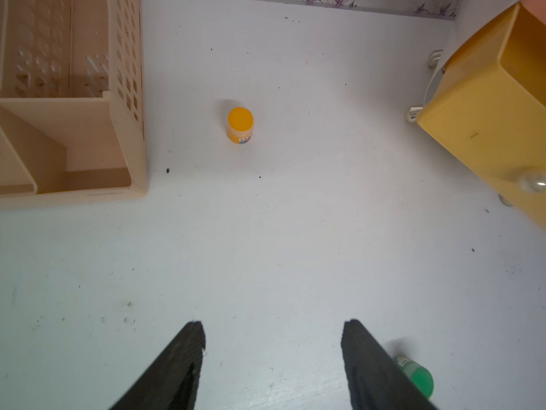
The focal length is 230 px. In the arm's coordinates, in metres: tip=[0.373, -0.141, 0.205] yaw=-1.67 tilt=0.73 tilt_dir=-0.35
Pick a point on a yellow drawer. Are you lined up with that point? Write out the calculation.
Yellow drawer: at (517, 112)
Where the gripper would land if it went straight down: (241, 283)
Offset right in the image ≈ 0.212 m
Offset up in the image ≈ 0.135 m
Image right, in the arm's axes = (cos(yaw), sin(yaw)) = (cos(-1.67), sin(-1.67)) = (-0.099, -0.995)
Image up, in the arm's axes = (-sin(yaw), cos(yaw)) = (0.995, -0.099)
Move = offset right · image right + offset up · image up = 0.212 · (-0.099, -0.995) + 0.135 · (0.995, -0.099) = (0.113, -0.224) m
New position = tip + move = (0.373, -0.141) + (0.113, -0.224) = (0.486, -0.365) m
Length of the move = √(0.113² + (-0.224)²) = 0.251 m
Lined up (within 0.02 m)? 0.251 ≥ 0.02, so no
